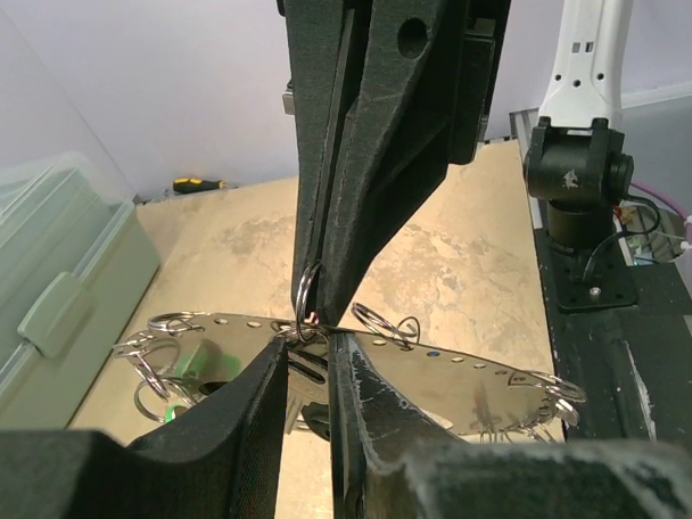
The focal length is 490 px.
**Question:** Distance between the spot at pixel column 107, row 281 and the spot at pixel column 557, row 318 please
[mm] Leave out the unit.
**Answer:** 548

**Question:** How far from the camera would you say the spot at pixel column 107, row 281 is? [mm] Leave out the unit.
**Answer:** 642

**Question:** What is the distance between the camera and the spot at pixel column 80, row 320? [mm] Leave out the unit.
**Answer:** 588

